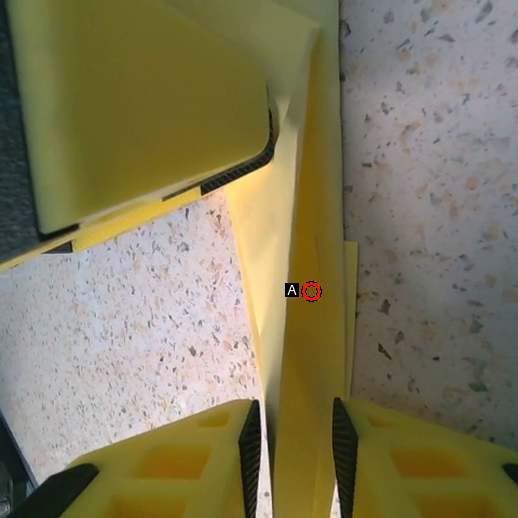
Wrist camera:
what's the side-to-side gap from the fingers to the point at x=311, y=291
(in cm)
0.3 to the right
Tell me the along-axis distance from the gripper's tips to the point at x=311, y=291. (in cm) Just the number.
1.7
